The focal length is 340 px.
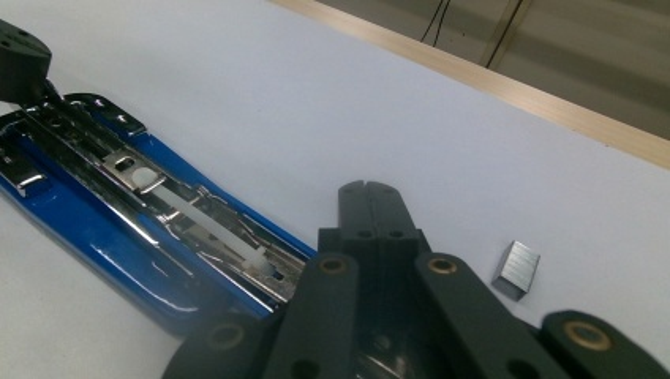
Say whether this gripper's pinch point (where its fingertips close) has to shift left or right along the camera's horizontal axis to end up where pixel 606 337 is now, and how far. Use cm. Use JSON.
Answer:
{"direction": "right", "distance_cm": 3.2}

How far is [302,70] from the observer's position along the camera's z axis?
9.73 inches

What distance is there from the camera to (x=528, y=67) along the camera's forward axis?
122.9cm

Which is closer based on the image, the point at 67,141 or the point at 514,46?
the point at 67,141

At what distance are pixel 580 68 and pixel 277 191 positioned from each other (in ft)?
4.547

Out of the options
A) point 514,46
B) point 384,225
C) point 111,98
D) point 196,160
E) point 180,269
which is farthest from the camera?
point 514,46

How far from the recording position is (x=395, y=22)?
1314mm

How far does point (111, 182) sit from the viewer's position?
0.120 meters

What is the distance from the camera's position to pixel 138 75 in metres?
0.213

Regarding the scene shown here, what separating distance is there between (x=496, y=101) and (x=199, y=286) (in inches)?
9.65

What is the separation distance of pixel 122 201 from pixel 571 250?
7.79 inches

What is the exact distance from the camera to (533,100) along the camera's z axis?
1.058 feet

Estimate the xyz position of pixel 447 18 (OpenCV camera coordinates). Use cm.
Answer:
(41.1, -62.0, 123.8)

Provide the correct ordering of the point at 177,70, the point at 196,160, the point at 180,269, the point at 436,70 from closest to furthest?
1. the point at 180,269
2. the point at 196,160
3. the point at 177,70
4. the point at 436,70

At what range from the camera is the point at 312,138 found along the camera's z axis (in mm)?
197

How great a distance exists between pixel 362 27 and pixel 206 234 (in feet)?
1.115

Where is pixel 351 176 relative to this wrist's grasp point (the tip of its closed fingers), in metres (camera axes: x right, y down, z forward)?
(0.000, -0.013, 0.068)

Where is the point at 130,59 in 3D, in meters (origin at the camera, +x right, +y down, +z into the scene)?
(-0.134, -0.085, 0.224)

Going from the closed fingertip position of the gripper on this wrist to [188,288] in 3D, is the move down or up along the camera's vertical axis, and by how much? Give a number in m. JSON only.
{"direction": "down", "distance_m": 0.026}

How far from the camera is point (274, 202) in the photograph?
0.159 meters

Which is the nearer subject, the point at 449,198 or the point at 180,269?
the point at 180,269

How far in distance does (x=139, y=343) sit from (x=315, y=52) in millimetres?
228

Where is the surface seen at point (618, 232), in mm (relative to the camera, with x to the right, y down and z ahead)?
(152, 23, 182)

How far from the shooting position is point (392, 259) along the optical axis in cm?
7.9

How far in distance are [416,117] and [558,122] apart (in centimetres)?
15.8

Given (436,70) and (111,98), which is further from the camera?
(436,70)

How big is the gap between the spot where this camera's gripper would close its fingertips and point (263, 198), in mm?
64
